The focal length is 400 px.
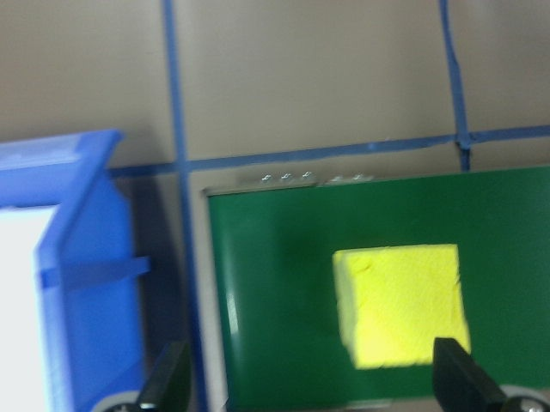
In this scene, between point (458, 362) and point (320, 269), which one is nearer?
point (458, 362)

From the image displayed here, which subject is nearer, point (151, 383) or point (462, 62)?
point (151, 383)

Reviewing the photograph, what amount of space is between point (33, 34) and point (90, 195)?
0.695 feet

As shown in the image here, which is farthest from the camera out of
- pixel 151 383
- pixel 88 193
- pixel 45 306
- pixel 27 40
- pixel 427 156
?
pixel 27 40

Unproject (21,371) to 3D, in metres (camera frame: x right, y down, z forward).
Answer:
(-0.200, 0.129, 0.308)

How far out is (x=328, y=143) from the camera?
342 mm

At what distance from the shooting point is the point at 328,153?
13.44 inches

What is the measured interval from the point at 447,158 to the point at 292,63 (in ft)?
0.513

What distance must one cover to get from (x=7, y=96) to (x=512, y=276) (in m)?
0.437

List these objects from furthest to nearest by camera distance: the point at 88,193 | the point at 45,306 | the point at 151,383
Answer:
the point at 88,193, the point at 45,306, the point at 151,383

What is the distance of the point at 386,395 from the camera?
0.848ft

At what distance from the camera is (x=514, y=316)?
0.258 meters

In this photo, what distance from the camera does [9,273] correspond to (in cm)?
31.4

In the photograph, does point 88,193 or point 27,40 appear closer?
point 88,193

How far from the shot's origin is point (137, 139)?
351 mm

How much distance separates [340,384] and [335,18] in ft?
0.973

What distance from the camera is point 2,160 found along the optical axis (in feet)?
0.929

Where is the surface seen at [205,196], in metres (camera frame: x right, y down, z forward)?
(-0.051, -0.007, 0.277)

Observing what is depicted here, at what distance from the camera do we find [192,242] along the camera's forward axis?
0.341 m

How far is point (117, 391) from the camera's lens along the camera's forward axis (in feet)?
0.887

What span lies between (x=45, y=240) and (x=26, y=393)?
0.174 meters

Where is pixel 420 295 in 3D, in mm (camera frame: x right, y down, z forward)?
(85, 53, 237)

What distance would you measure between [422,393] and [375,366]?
34 mm
